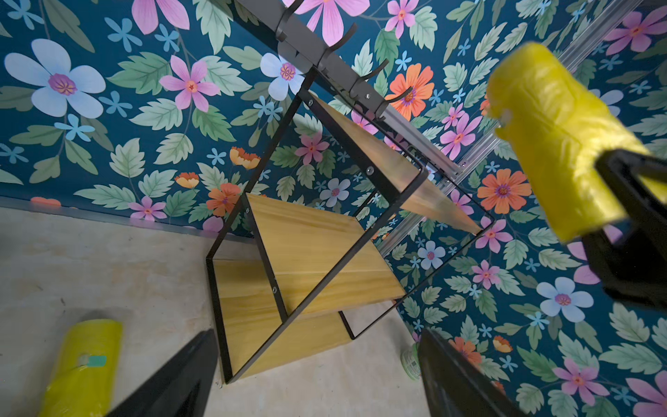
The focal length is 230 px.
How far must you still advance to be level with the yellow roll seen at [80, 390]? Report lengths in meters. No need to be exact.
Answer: 0.06
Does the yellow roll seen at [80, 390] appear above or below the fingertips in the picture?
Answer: below
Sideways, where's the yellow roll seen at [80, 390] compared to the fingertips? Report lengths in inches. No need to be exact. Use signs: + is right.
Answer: -9
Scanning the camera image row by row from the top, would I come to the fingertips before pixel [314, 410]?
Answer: yes
